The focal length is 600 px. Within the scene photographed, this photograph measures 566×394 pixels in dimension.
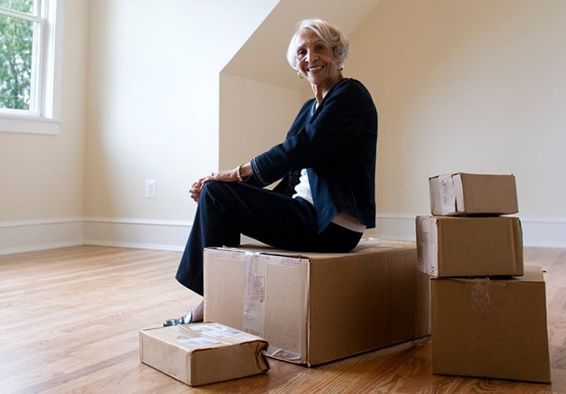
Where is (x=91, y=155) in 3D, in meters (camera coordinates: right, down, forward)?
(-1.39, -0.30, 4.31)

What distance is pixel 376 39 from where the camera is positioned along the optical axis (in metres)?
4.39

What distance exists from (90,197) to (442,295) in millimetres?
3399

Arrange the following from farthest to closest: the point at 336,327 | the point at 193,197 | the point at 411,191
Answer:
the point at 411,191 → the point at 193,197 → the point at 336,327

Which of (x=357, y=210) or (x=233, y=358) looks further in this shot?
(x=357, y=210)

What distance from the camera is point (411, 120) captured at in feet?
14.1

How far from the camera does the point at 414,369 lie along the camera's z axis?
148 centimetres

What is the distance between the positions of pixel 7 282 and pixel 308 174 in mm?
1696

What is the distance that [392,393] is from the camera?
1.30 meters

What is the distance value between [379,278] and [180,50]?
105 inches

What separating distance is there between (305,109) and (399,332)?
763mm

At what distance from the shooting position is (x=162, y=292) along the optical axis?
8.15ft

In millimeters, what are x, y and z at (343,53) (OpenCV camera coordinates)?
(185, -439, 1830)

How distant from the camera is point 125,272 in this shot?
301 cm

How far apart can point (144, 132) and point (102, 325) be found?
2285mm

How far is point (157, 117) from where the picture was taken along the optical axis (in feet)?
13.0

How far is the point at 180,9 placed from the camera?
3.86 meters

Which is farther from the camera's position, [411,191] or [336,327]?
[411,191]

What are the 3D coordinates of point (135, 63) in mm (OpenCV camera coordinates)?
(-1003, -911, 4070)

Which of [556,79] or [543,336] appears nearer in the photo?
[543,336]

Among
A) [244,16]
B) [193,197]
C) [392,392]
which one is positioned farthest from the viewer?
[244,16]

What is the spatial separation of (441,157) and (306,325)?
295cm

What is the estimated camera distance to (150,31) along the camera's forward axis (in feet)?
13.1
